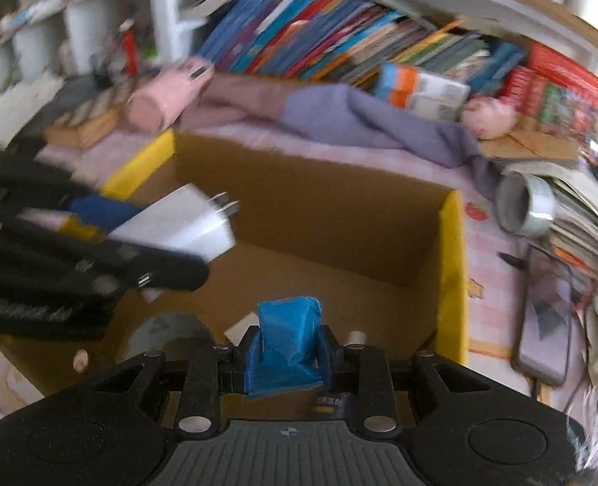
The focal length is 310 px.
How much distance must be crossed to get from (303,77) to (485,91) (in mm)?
352

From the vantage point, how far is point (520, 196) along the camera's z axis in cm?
35.5

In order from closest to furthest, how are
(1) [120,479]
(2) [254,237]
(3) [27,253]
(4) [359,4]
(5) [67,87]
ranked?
(1) [120,479] < (3) [27,253] < (2) [254,237] < (4) [359,4] < (5) [67,87]

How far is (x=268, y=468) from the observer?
0.142ft

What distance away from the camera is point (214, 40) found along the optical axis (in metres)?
0.55

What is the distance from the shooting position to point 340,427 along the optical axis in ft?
0.18

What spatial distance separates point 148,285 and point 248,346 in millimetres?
44

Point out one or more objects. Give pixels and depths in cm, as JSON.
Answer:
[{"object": "box", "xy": [318, 205], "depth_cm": 25.3}, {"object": "charger", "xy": [179, 227], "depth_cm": 14.0}, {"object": "phone", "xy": [546, 311], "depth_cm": 25.2}, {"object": "tape roll", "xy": [529, 205], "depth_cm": 32.1}, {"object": "crumpled blue packet", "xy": [289, 340], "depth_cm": 12.7}]

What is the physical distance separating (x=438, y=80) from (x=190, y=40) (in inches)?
19.53

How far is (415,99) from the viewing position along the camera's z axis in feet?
1.53

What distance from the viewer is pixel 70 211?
0.13 m

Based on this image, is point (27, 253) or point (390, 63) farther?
point (390, 63)

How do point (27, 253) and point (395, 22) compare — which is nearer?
point (27, 253)

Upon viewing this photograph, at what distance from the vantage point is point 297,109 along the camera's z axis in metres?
0.45

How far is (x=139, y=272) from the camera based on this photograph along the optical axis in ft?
0.34

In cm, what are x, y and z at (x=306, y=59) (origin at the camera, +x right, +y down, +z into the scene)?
(1.7, -35.4, 53.6)

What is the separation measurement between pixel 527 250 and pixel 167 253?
387 millimetres

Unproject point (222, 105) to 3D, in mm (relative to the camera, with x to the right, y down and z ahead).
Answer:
(-129, -237, 493)
